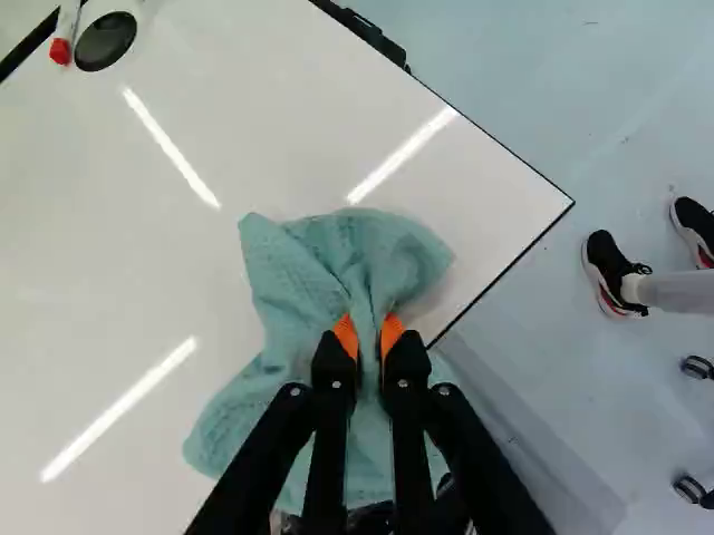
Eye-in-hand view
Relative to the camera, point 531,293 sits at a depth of 37 in.
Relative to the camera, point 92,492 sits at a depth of 8 in.
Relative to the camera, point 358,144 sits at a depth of 9 in.
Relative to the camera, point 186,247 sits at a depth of 9 in.
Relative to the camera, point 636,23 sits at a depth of 43 in.
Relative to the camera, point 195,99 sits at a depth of 11 in.
